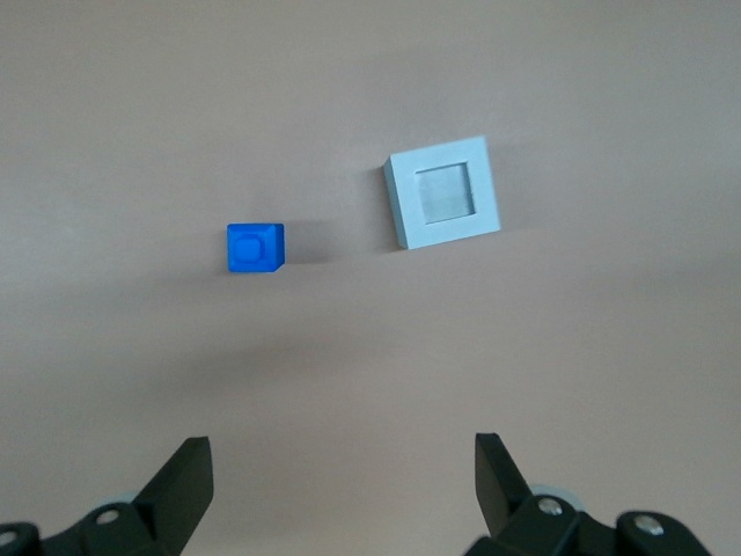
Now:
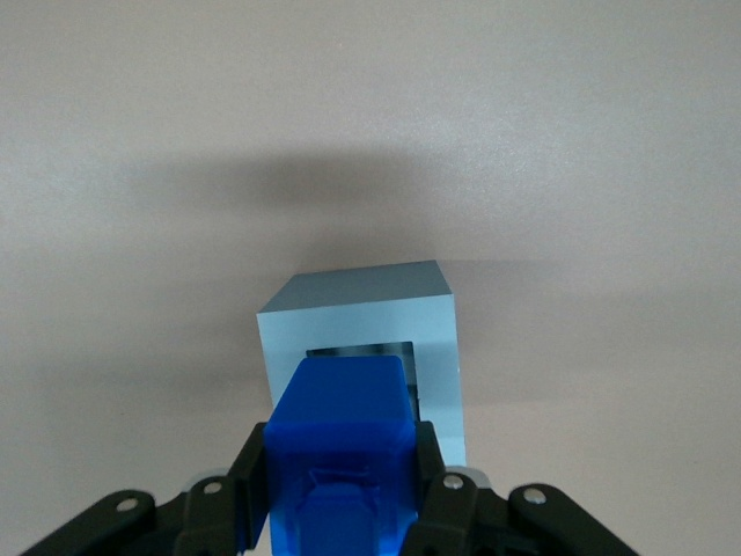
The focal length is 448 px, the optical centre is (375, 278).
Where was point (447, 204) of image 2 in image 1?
[466, 117]
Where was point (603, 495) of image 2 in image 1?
[575, 285]
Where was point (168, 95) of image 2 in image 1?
[308, 68]
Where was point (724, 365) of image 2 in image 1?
[627, 196]
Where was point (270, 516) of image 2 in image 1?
on the gripper
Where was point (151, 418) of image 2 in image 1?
[298, 267]
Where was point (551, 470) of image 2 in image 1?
[543, 272]
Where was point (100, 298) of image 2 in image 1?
[267, 191]
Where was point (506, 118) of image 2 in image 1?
[492, 68]
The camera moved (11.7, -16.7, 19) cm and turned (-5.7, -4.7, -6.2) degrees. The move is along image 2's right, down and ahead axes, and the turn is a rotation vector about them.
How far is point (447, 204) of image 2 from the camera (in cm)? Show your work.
Match in image 1: (466, 117)
Lens distortion: small
Without the rotation = (466, 117) rotated by (5.7, 4.7, 6.2) degrees = (530, 74)
Disparity in y = 74 - 204 = -130 px
Pixels from centre = 74 - 278 = -204 px
Depth = (focal length · move down - pixels from centre · move ahead) / disparity = (448 · (-16.7) - (-204) · 19) / (-130) = (-7481.6 - (-3876)) / (-130) = -3605.6 / (-130) = 27.7 cm
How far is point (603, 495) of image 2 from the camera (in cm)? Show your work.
Match in image 1: (575, 285)
Lens distortion: small
Without the rotation = (575, 285) rotated by (5.7, 4.7, 6.2) degrees = (621, 264)
Disparity in y = 264 - 495 = -231 px
Pixels from centre = 264 - 278 = -14 px
Depth = (focal length · move down - pixels from centre · move ahead) / disparity = (448 · (-16.7) - (-14) · 19) / (-231) = (-7481.6 - (-266)) / (-231) = -7215.6 / (-231) = 31.2 cm
